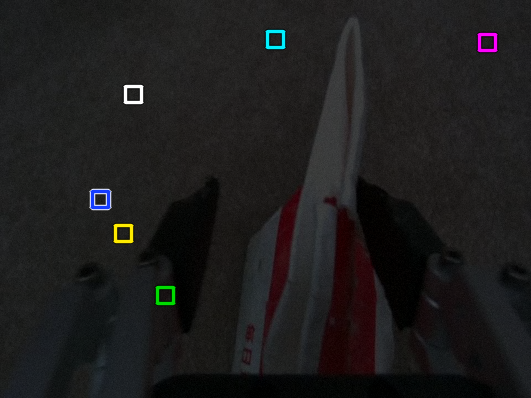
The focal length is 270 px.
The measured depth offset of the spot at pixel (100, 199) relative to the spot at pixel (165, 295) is 9.0cm.
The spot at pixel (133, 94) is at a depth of 19.0cm.
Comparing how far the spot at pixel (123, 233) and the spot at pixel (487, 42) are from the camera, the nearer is the spot at pixel (123, 233).
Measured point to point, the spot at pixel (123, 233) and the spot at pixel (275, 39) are 14.5cm apart.
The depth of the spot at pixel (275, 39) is 20.1cm.
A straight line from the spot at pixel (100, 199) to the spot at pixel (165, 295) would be 11.8cm long.
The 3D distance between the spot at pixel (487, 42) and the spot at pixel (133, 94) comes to 25.5cm.
